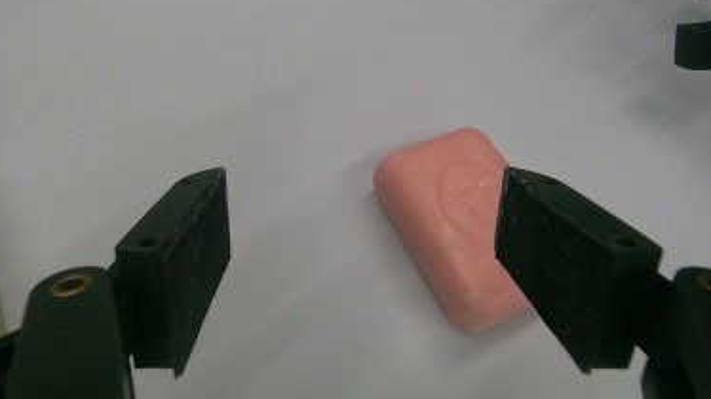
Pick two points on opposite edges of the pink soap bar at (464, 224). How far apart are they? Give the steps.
Physical size ≈ 7.6 cm
Endpoints: (423, 141), (510, 316)
Size in pixels = √((510 - 423)² + (316 - 141)²) = 195 px
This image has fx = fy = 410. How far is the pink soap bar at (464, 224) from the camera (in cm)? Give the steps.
Depth = focal length × physical size / size in pixels = 410 × 7.6 / 195 = 16.0 cm
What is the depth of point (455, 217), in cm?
16.0
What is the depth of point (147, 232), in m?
0.07
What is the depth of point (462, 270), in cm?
14.9
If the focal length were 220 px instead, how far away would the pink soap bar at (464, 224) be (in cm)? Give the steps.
Depth = focal length × physical size / size in pixels = 220 × 7.6 / 195 = 8.6 cm
